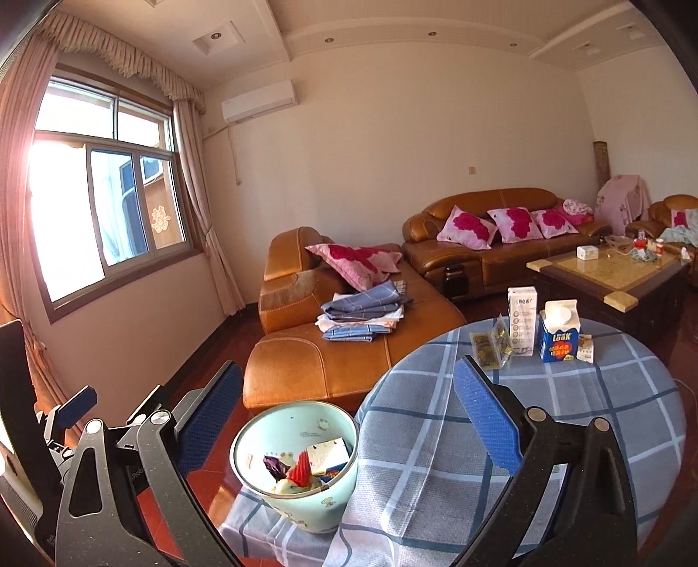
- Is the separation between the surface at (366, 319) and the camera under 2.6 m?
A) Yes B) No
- A)
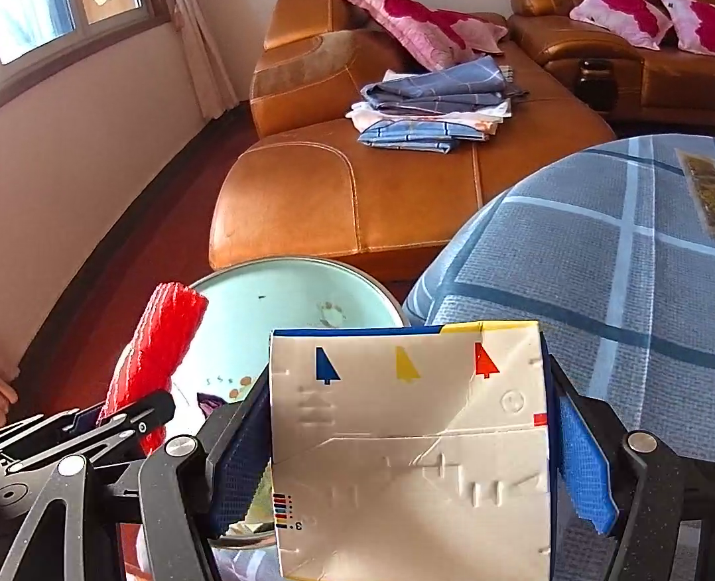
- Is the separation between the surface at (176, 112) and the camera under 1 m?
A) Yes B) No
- B)
